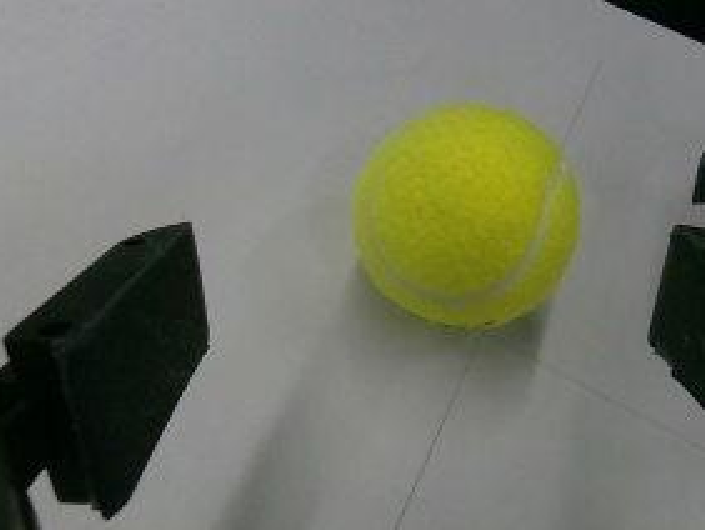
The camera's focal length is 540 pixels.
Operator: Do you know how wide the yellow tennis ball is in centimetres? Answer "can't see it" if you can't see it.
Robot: About 6.2 cm
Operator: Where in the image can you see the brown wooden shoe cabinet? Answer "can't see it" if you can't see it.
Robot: can't see it
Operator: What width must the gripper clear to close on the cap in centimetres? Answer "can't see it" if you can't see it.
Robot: can't see it
